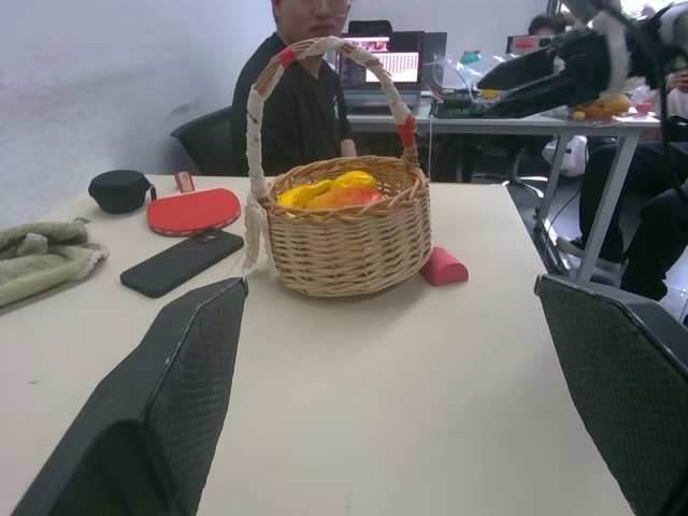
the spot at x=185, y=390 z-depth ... 6.6 cm
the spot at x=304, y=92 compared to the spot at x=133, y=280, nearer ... the spot at x=133, y=280
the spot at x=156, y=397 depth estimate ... 5.9 cm
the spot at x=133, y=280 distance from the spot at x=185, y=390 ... 49.7 cm
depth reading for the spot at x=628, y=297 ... 7.7 cm
